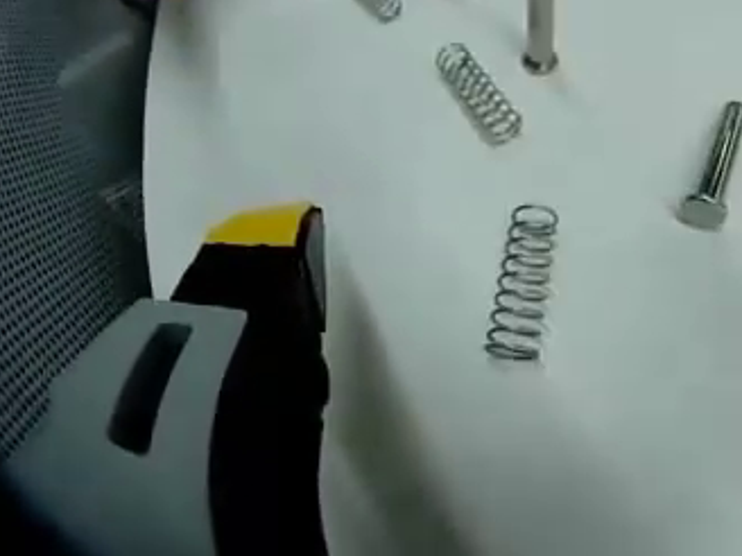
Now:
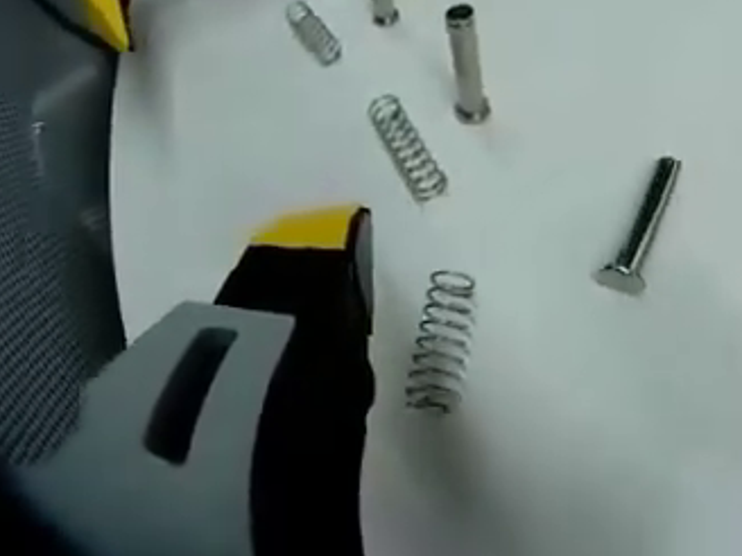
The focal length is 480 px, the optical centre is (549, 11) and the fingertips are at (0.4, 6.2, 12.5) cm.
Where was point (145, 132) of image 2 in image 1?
[187, 90]
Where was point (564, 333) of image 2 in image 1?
[647, 265]
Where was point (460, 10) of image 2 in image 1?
out of view
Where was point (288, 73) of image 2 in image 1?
[344, 30]
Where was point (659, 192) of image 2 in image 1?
[729, 132]
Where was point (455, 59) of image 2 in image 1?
[530, 6]
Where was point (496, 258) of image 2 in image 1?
[574, 195]
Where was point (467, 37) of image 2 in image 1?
out of view
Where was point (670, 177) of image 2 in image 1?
[738, 120]
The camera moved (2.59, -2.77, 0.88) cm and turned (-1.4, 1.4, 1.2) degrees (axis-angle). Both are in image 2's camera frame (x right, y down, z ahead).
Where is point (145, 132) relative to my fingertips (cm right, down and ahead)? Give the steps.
In image 1: (187, 90)
Lens distortion: too large to triangulate
Estimated depth: about 18.9 cm
Right of the camera: about -22.4 cm
Down from the camera: about 6.7 cm
From the fingertips = (right, down, depth) - fingertips = (-22.4, 6.7, 18.9) - (0.4, 6.2, 12.5) = (-22.8, 0.5, 6.4) cm
If I closed now, would that point be between the fingertips? no
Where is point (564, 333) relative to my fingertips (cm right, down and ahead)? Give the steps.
In image 1: (647, 265)
Lens distortion: too large to triangulate
Estimated depth: about 13.5 cm
Right of the camera: about 0.5 cm
Down from the camera: about 10.9 cm
From the fingertips = (right, down, depth) - fingertips = (0.5, 10.9, 13.5) - (0.4, 6.2, 12.5) = (0.1, 4.7, 1.0) cm
If I closed now, would that point be between the fingertips? no
